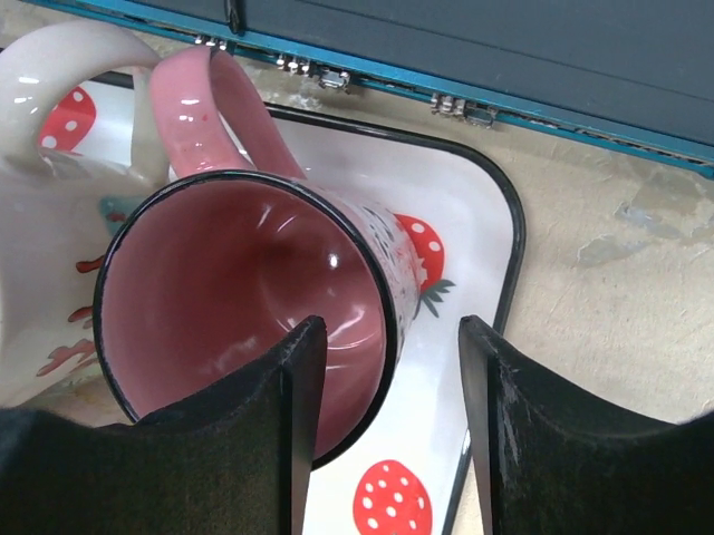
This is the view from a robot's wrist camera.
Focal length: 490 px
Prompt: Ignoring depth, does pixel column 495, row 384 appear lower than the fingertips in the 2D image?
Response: Yes.

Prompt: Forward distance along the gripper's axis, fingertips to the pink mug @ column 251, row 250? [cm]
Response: The pink mug @ column 251, row 250 is 4.2cm ahead.

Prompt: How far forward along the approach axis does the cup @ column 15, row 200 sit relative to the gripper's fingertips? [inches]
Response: Something like 0.5in.

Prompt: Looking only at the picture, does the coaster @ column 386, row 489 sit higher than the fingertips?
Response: No.

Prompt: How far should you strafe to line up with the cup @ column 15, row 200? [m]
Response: Estimate: 0.098m to the left.

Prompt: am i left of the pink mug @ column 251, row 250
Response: No

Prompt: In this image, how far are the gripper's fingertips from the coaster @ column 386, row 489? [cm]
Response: Something like 14.9cm.

